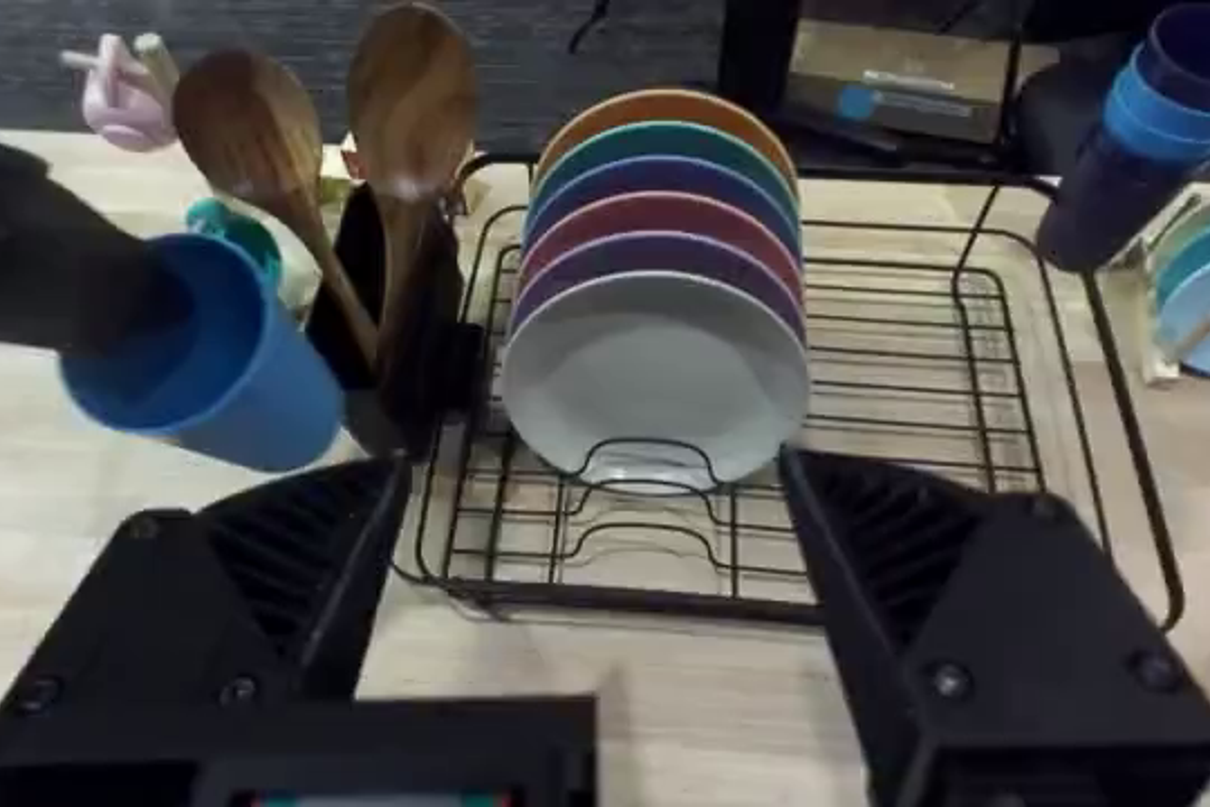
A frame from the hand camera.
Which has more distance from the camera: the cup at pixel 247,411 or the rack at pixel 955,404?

rack

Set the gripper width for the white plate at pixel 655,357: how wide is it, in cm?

17.2

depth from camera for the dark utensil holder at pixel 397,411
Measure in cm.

45.7

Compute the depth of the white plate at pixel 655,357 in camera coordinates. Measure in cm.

46.9

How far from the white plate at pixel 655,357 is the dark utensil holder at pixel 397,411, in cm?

14.8

